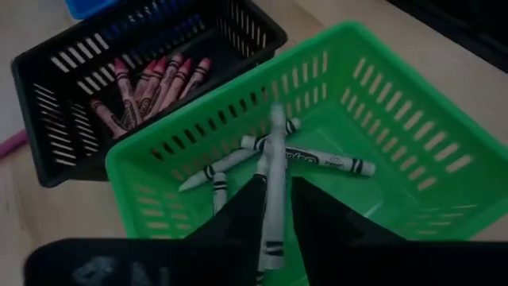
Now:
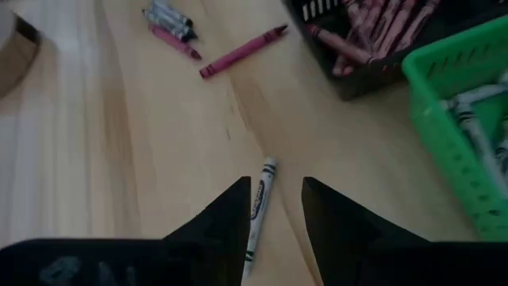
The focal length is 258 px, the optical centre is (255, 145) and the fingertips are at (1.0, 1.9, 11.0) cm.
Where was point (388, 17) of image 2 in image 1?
[163, 86]
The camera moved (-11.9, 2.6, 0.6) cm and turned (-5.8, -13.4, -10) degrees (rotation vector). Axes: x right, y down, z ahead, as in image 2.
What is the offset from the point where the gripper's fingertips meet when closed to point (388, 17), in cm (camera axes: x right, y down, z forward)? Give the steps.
Same point in image 1: (163, 86)
Lens distortion: small
With the camera's turn undone = (163, 86) rotated by (5.8, 13.4, 10) degrees = (238, 52)
Disparity in x = 238 - 388 = -150 px
Pixels from centre = 238 - 255 = -17 px
Depth = (focal length * move right - pixels from centre * move ahead) / disparity = (258 * (-11.9) - (-17) * 0.6) / (-150) = (-3070.2 - (-10.2)) / (-150) = -3060 / (-150) = 20.4 cm
Right of the camera = (x - centre x) * depth / focal length = (388 - 255) * 20.4 / 258 = 10.5 cm
Down from the camera = (y - centre y) * depth / focal length = (17 - 145) * 20.4 / 258 = -10.1 cm
Offset = (right, down, depth) - fingertips = (10.5, -10.1, 20.4) - (1.0, 1.9, 11.0) = (9.5, -12.0, 9.4) cm
If I closed now, would that point be between the fingertips? no
